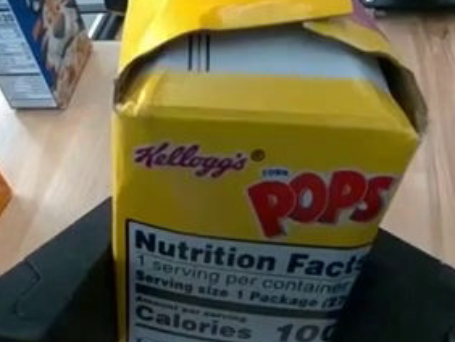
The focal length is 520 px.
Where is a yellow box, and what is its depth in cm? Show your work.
Position in the image: (270, 115)
Endpoints: (113, 146), (417, 146)
Apparent span = 417 - 113 = 304 px
Real span ≈ 3.6 cm
Distance from the camera = focal length * real span / apparent span = 520 * 3.6 / 304 = 6.2 cm
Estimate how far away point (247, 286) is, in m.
0.076
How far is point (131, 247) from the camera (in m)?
0.074
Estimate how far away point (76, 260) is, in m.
0.075
